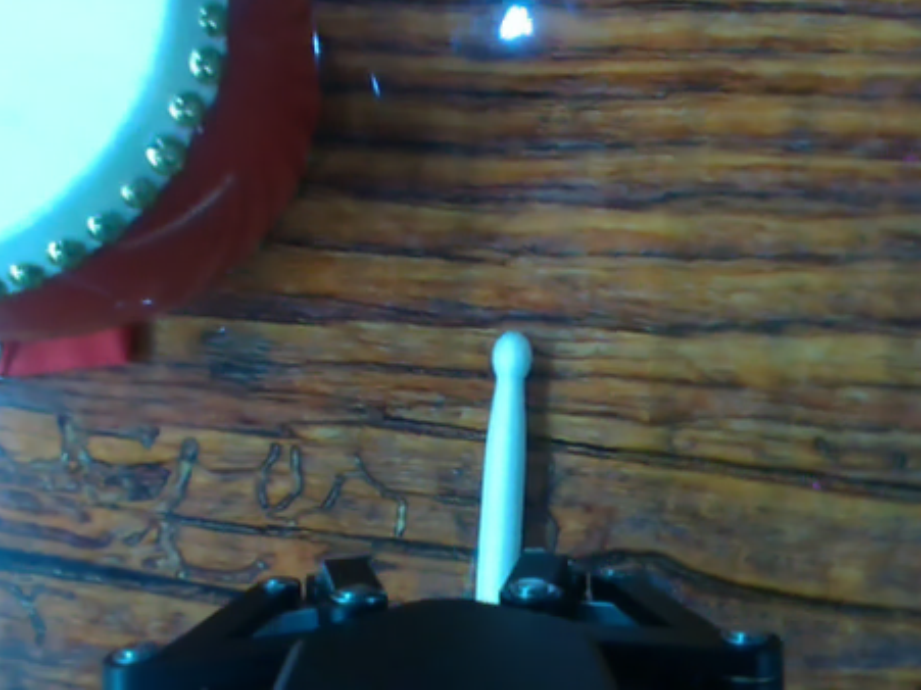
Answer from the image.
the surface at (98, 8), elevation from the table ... 0.116 metres
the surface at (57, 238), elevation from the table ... 0.110 metres
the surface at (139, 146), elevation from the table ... 0.112 metres
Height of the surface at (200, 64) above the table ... 0.109 metres
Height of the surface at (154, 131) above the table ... 0.111 metres
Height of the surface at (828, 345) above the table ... 0.000 metres
